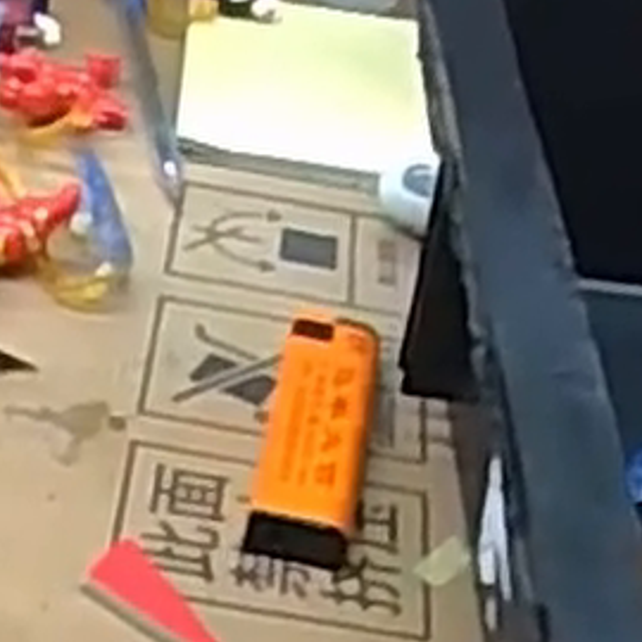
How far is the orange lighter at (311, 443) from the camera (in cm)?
42.0
